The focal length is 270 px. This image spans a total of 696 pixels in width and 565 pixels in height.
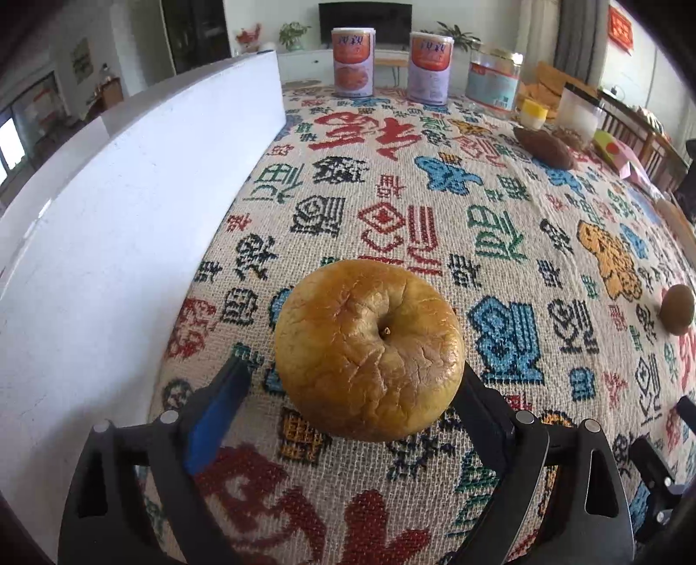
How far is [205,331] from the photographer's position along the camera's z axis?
12.8 centimetres

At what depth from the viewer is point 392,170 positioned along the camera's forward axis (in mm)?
206

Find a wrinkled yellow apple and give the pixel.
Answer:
(370, 348)

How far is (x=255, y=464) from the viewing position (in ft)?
0.301

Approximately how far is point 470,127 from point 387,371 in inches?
13.60

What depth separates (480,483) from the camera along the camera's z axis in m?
0.082

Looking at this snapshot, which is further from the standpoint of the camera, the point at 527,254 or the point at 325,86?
the point at 325,86

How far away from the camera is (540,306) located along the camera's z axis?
130 mm

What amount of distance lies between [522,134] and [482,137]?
0.057 m

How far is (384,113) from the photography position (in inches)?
11.34

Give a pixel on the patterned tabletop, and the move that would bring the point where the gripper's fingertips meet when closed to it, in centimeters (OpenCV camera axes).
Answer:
(392,183), offset (3.7, -11.6, 6.5)

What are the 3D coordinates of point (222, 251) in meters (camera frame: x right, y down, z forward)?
(-0.079, -0.023, 0.160)

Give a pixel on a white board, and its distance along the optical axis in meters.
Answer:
(131,217), 0.089 meters

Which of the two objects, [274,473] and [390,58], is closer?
[274,473]

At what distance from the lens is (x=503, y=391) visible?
105mm

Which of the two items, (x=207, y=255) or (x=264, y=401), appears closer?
(x=264, y=401)

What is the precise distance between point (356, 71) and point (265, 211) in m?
0.294

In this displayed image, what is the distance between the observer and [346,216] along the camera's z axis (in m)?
0.173

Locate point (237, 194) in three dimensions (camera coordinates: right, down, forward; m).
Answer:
(-0.086, -0.075, 0.195)

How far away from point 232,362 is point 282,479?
0.054m
